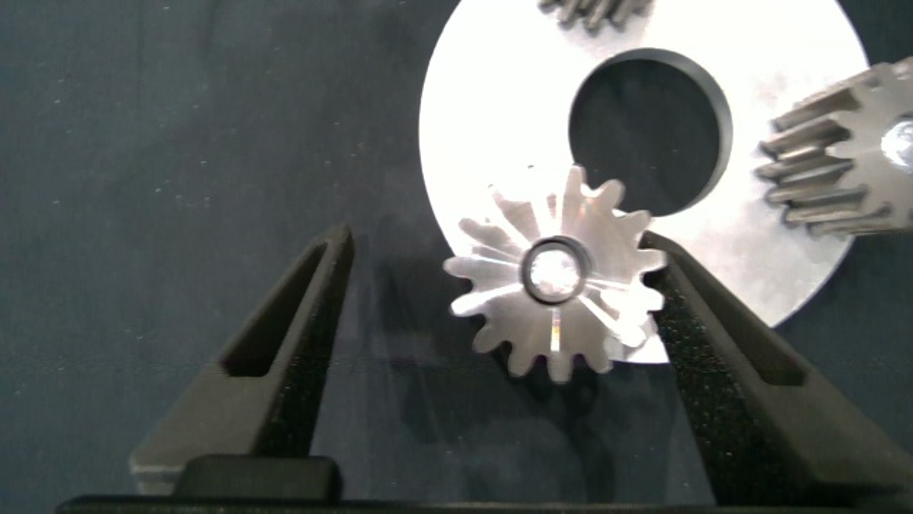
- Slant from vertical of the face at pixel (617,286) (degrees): 84
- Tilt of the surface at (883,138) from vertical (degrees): 86
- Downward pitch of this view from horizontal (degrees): 87
